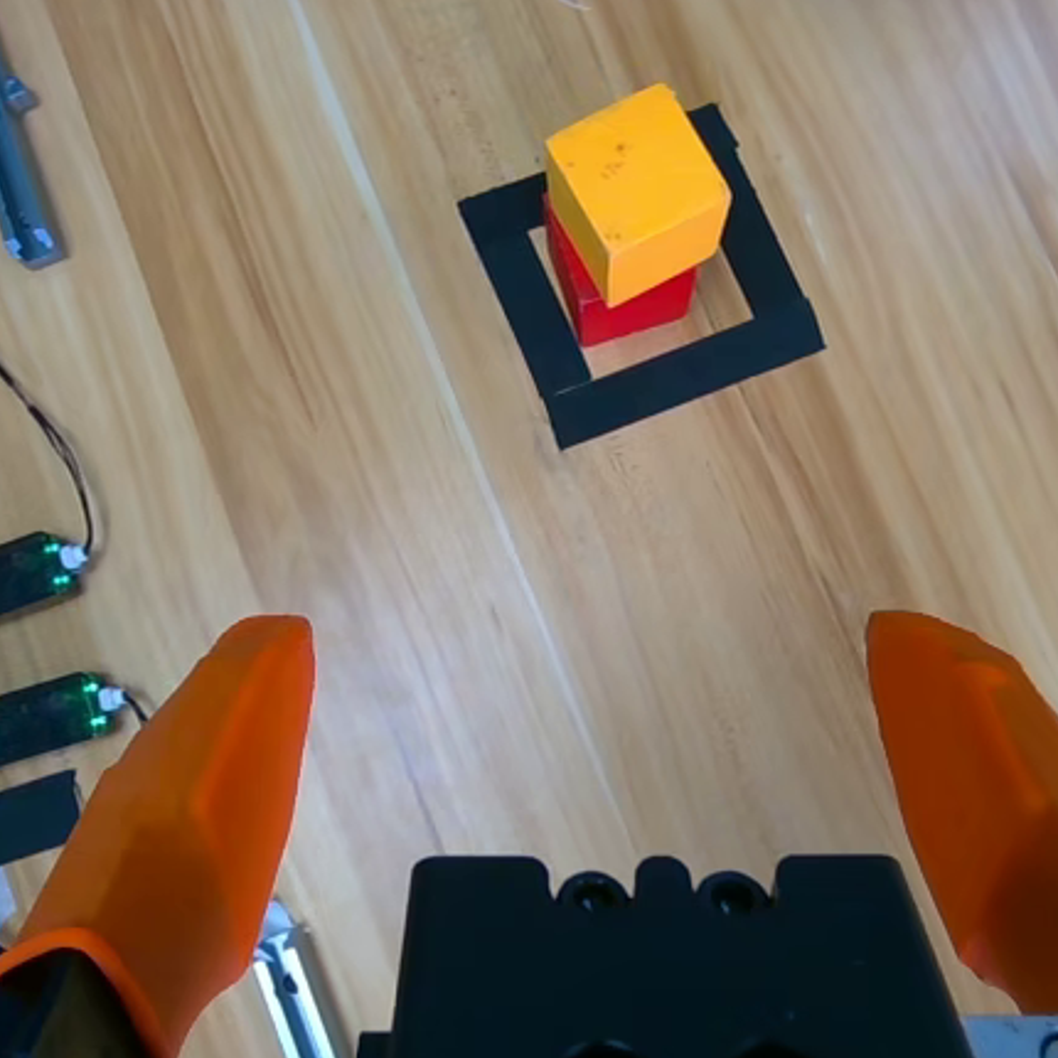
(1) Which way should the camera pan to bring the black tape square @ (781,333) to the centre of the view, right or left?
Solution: Right.
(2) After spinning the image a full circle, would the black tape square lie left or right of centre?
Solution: Right.
